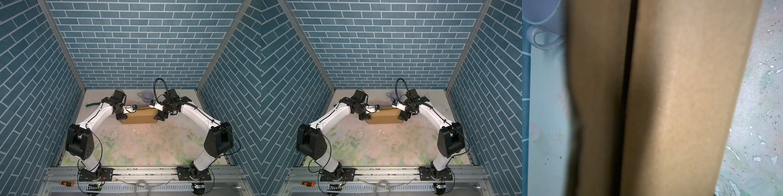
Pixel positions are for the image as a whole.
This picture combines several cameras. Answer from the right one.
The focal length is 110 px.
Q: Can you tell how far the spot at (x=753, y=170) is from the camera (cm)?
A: 18.4 centimeters
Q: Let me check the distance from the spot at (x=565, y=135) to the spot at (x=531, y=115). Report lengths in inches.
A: 5.2 inches
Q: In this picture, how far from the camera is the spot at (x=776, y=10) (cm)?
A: 17.3 centimeters
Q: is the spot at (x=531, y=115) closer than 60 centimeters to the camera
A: yep
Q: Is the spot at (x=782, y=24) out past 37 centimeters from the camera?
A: nope
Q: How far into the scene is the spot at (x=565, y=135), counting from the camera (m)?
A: 0.290 meters
